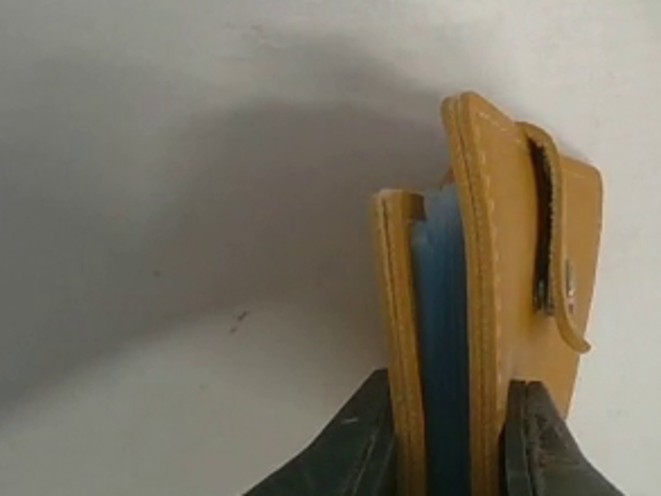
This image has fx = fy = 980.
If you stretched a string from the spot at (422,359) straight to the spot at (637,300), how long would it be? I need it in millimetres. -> 138
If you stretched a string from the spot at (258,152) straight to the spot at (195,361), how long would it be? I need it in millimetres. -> 38
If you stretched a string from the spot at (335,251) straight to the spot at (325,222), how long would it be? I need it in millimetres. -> 7
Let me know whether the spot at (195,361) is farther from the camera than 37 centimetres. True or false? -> false
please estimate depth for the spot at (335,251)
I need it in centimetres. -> 18
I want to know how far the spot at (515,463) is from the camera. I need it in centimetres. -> 10
